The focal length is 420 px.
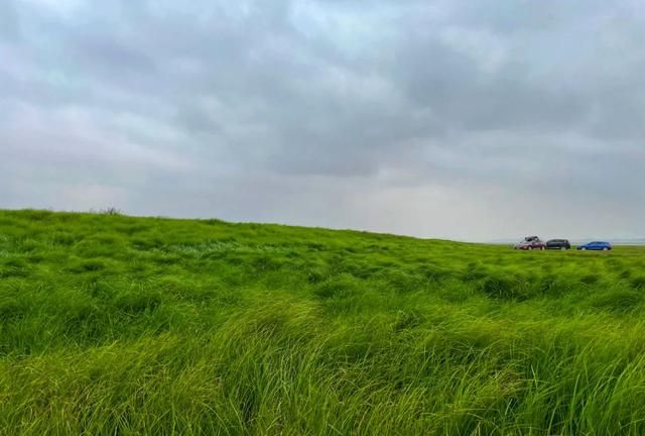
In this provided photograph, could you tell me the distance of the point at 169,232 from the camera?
17.6m

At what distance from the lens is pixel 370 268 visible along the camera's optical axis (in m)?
12.5

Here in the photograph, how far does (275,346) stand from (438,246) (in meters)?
23.9

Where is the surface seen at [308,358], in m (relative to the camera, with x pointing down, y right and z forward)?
(1.32, -0.13, 3.94)

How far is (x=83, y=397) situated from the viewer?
3.21 meters

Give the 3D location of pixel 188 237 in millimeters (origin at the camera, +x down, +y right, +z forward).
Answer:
(795, -5404, 17047)

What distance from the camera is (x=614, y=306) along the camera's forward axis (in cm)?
838

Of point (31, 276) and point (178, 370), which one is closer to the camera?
point (178, 370)

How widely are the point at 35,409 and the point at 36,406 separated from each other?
4cm

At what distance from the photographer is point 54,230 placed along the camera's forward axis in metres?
15.4

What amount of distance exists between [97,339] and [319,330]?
123 inches

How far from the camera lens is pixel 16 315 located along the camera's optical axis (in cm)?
614

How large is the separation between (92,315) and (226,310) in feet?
6.60

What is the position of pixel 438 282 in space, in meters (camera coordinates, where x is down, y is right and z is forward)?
(1.70, 3.10, 11.20)

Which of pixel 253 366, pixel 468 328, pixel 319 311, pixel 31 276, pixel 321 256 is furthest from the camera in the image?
pixel 321 256

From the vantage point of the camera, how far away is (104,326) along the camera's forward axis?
609cm

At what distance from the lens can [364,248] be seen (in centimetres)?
1983

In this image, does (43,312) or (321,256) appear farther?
(321,256)

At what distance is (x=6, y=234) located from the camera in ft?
45.4

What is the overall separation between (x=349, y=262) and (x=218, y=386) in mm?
10447

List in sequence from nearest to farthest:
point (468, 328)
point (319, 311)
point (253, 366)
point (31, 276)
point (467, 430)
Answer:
1. point (467, 430)
2. point (253, 366)
3. point (468, 328)
4. point (319, 311)
5. point (31, 276)

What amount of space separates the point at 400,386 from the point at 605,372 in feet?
5.46

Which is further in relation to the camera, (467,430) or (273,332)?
(273,332)
